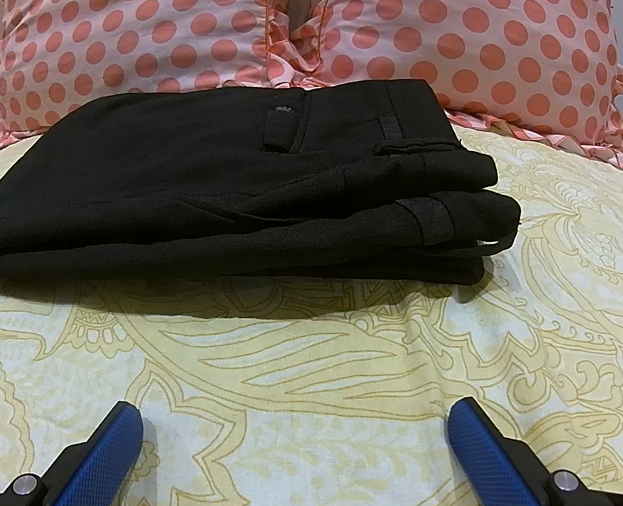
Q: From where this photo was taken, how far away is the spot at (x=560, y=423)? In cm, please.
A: I'd say 9.9cm.
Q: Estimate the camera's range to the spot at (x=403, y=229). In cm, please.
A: I'd estimate 12.8cm.
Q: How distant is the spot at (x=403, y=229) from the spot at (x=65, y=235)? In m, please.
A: I get 0.137m.
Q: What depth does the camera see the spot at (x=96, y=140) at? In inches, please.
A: It's about 9.2in away.
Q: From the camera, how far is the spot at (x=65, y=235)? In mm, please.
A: It's roughly 133mm from the lens.
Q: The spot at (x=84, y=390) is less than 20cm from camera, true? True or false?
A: true
